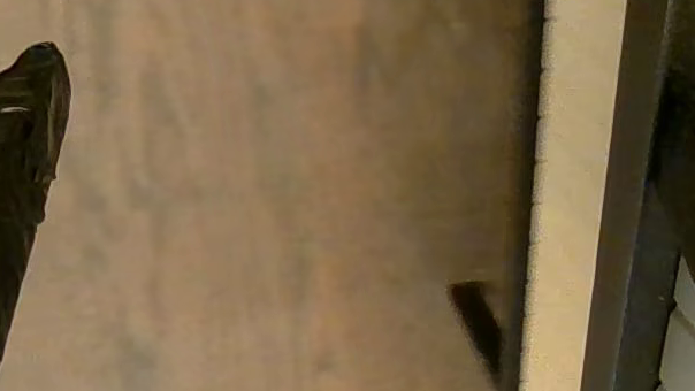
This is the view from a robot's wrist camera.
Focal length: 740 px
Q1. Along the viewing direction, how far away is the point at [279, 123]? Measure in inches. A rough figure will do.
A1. about 16 inches

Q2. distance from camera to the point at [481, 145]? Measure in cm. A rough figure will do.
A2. about 45 centimetres

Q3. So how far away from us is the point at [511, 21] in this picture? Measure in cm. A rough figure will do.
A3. about 41 centimetres

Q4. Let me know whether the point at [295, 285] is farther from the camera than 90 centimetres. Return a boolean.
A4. false

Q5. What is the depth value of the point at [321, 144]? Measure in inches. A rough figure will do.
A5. about 17 inches

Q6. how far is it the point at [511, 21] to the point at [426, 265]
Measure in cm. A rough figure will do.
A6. about 16 centimetres

